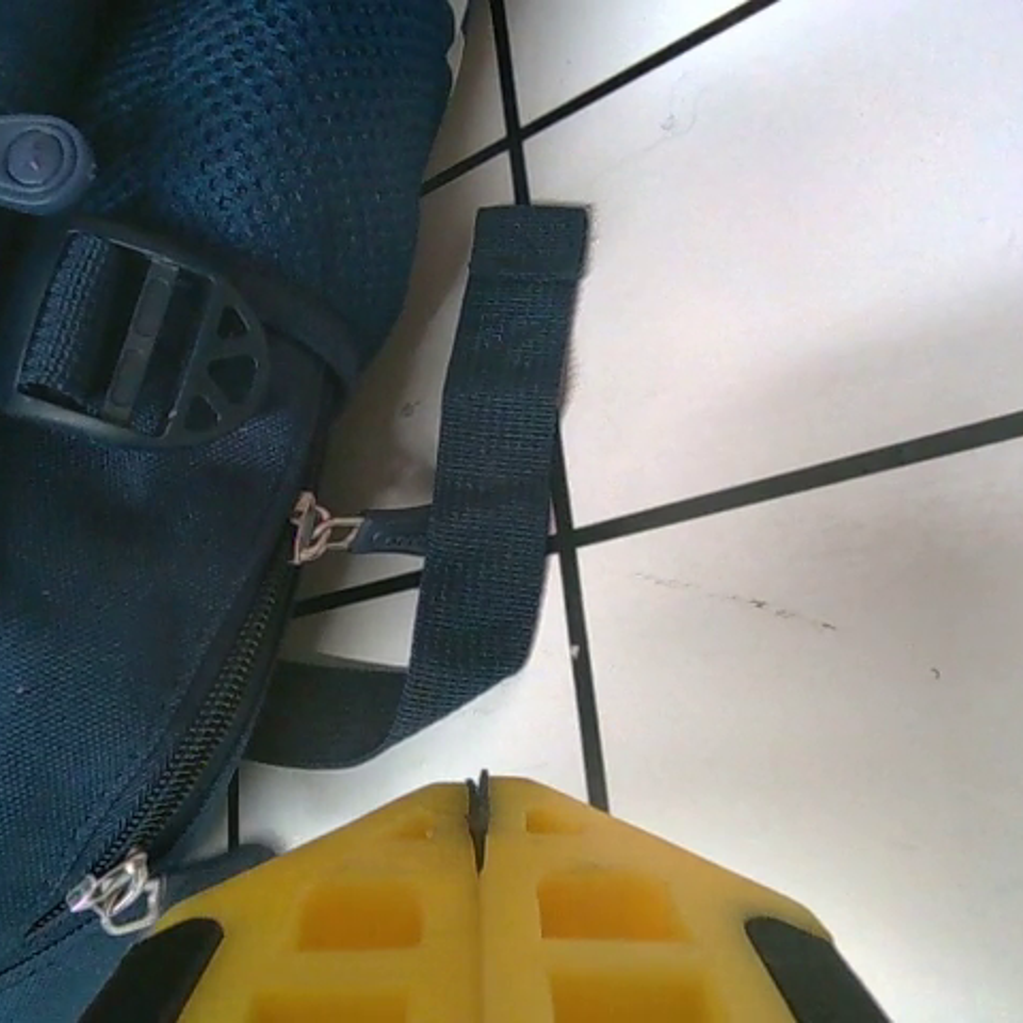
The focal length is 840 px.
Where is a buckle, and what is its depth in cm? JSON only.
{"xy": [190, 318], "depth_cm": 13.5}
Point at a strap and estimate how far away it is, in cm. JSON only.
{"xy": [331, 715], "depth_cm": 18.9}
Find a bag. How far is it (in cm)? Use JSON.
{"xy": [101, 239], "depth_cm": 12.9}
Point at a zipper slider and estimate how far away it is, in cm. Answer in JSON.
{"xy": [109, 894], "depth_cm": 15.5}
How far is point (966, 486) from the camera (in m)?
0.131
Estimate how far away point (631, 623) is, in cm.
15.8
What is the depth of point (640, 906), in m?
0.070
